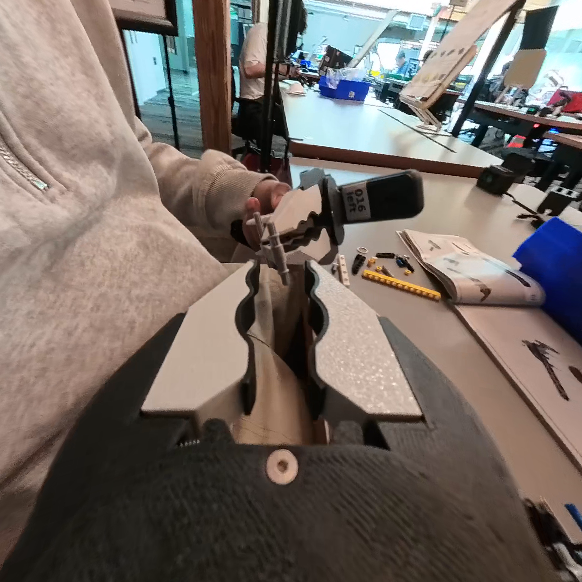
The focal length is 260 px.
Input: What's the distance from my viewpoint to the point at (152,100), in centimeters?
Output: 420
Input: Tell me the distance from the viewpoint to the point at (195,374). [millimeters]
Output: 72
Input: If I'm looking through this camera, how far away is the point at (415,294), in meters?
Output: 0.36
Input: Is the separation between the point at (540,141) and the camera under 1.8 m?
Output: Nope.
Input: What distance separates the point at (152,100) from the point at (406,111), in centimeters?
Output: 396
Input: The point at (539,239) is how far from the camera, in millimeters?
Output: 370
